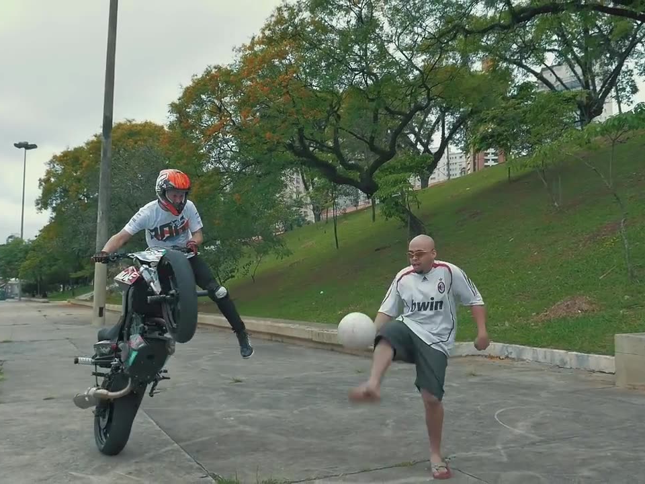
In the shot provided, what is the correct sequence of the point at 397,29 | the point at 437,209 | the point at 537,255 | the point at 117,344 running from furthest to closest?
the point at 437,209, the point at 397,29, the point at 537,255, the point at 117,344

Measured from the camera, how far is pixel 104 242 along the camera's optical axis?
15533 millimetres

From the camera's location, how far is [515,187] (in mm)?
24327

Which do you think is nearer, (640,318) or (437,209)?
(640,318)

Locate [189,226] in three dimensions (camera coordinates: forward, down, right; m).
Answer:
(4.97, -0.12, -1.07)

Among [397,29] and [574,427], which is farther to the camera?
[397,29]

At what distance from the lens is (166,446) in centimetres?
465

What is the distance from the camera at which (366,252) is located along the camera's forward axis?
2333cm

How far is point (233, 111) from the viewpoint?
65.4 ft

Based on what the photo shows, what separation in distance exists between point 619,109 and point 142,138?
85.9 feet

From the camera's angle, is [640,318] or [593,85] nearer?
[640,318]

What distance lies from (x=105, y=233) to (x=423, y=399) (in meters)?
13.8

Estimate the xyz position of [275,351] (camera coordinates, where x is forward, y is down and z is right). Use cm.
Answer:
(1118, 196, -85)

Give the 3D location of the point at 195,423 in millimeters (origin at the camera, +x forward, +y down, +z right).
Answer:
(5436, 1581, -1107)

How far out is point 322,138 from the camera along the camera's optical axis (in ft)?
69.1

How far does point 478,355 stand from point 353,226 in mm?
25752

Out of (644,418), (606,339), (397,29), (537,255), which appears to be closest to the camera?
(644,418)

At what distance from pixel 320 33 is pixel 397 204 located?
5.69 meters

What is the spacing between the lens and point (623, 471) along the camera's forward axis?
4.01 meters

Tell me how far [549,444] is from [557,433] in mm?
362

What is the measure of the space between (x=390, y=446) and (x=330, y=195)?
23.6 meters

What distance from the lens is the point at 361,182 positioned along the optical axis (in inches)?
862

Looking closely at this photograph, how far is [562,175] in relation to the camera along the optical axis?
2228 cm
